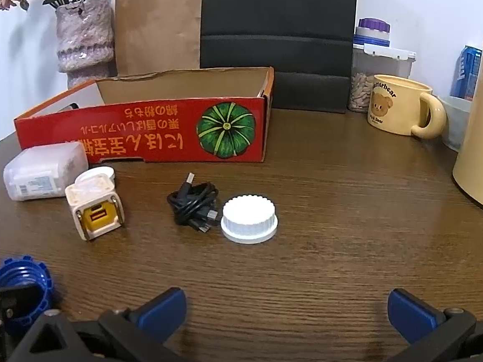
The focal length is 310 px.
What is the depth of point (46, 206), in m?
0.234
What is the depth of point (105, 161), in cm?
31.0
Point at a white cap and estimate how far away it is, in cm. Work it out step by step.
Pixel: (249, 220)
Endpoints: (221, 219), (277, 219)
Size in pixels = 277 - 221 = 56 px
True size ≈ 3.9 cm
Distance = focal length × true size / size in pixels = 310 × 3.9 / 56 = 21.6 cm
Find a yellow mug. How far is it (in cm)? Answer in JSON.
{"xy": [402, 104], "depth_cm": 40.4}
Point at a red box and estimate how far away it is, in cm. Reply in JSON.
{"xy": [188, 115], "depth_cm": 28.1}
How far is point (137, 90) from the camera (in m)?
0.465
